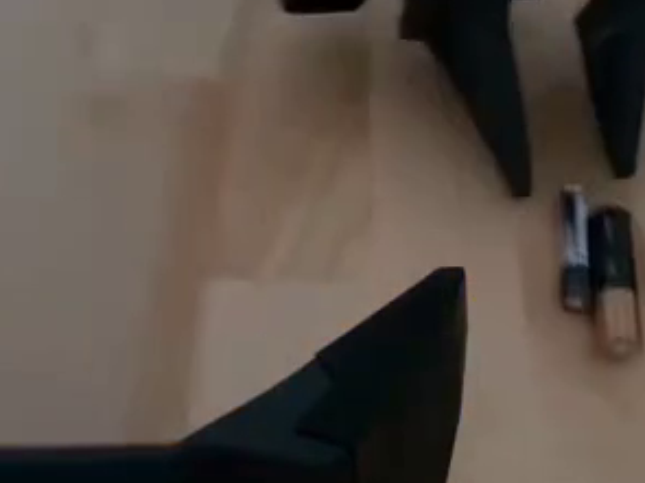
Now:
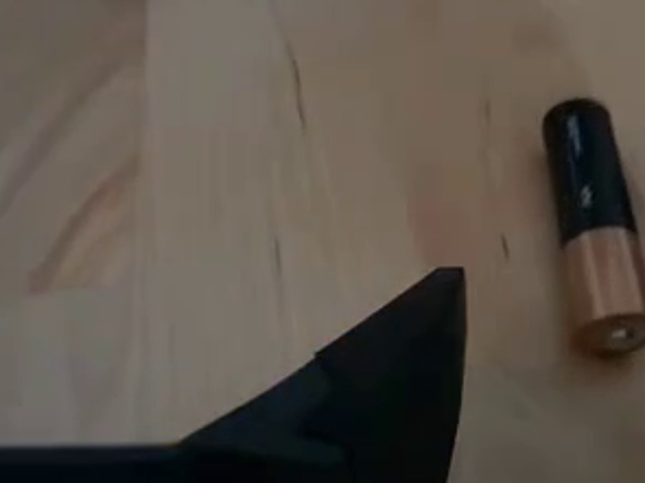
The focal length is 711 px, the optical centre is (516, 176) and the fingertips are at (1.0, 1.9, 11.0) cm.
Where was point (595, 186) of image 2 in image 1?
[617, 261]
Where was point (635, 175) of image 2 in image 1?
out of view
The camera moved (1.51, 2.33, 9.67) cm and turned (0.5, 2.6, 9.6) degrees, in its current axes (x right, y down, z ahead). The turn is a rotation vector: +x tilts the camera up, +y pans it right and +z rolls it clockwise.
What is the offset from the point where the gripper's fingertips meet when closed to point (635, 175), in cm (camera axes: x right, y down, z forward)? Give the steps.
Match in image 1: out of view, so can't triangulate
Estimated depth ~ 14.5 cm
Right of the camera = (x - centre x) * depth / focal length = (635 - 516) * 14.5 / 711 = 2.4 cm
Down from the camera = (y - centre y) * depth / focal length = (175 - 176) * 14.5 / 711 = 0.0 cm
From the fingertips = (right, down, depth) - fingertips = (2.4, 0.0, 14.5) - (1.0, 1.9, 11.0) = (1.4, -1.9, 3.5) cm
Would the fingertips close on that exact spot? no
